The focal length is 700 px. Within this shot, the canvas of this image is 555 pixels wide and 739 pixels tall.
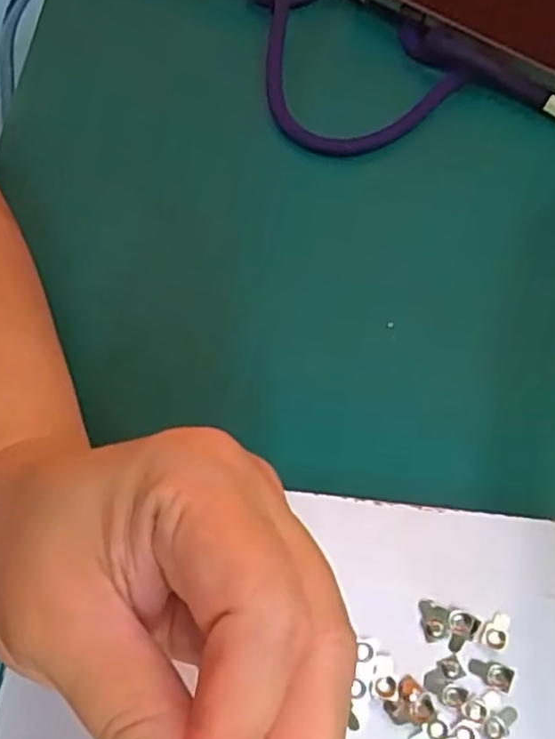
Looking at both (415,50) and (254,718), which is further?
(415,50)

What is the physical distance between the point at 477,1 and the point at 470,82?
0.283ft

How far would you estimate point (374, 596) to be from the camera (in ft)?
0.764

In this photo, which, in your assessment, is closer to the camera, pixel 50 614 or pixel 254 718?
pixel 254 718

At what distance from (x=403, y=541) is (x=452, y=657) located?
4.1cm

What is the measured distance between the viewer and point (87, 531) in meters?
0.149

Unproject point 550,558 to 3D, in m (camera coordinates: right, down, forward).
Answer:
(0.095, 0.066, 0.240)

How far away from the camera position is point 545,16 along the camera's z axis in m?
0.412

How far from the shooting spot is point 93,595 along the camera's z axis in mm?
143

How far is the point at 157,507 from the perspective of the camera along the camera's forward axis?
0.141 m

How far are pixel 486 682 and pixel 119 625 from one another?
0.453 ft

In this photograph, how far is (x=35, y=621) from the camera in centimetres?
14.2

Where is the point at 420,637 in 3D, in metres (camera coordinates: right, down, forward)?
(0.048, 0.090, 0.229)

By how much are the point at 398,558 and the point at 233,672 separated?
0.431 ft

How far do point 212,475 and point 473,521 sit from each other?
0.136 m

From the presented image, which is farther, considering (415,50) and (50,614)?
(415,50)

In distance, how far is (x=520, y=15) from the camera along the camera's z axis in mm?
415

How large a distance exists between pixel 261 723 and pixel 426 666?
12.4 cm

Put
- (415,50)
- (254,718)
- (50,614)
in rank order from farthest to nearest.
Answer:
(415,50), (50,614), (254,718)

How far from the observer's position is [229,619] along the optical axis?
4.81 inches

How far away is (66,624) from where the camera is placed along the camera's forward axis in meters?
0.141

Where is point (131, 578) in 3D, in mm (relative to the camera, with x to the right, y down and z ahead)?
(-32, 45, 146)

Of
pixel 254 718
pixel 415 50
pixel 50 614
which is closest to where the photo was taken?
pixel 254 718
